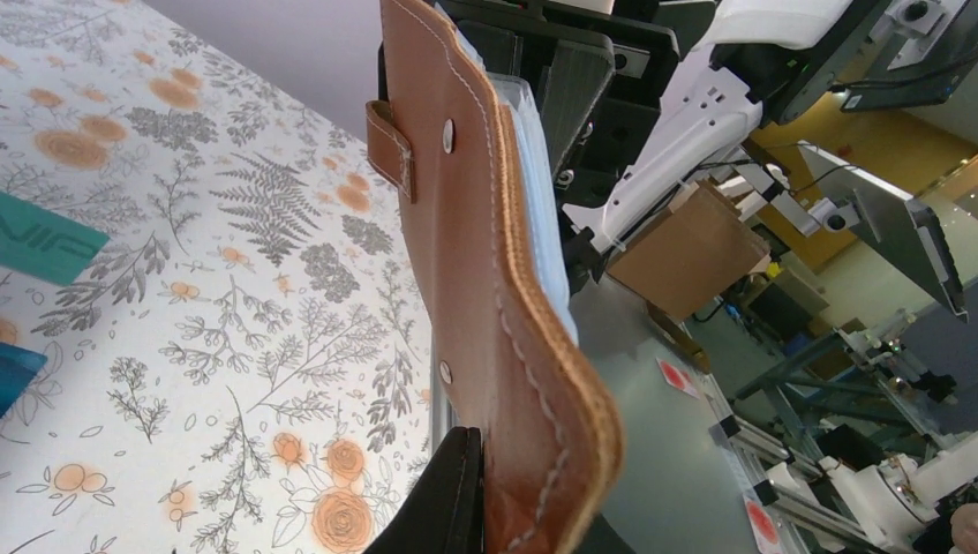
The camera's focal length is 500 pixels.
Q: To get the blue card near <13, 375> more centred, should the arm rotate the camera a bit right?
A: no
Q: From the camera's perspective, should a hand pushing the blue card near <13, 375> sideways toward the gripper start on its right or left side?
A: left
Q: Which border of the frame, right or left, lies furthest from the teal-green card near <40, 240>?
A: right
